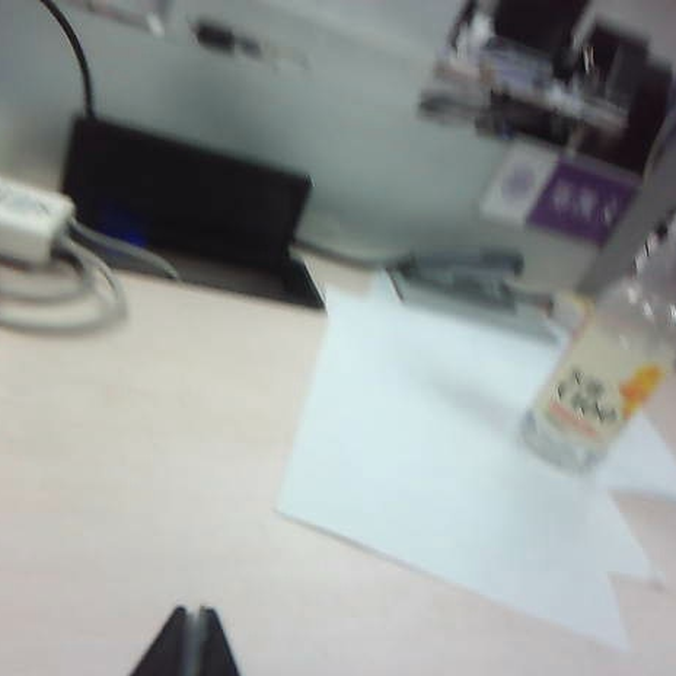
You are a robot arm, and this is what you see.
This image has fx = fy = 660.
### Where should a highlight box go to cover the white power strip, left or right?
Left

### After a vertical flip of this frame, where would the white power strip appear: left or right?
Left

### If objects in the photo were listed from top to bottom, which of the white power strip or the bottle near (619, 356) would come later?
The bottle

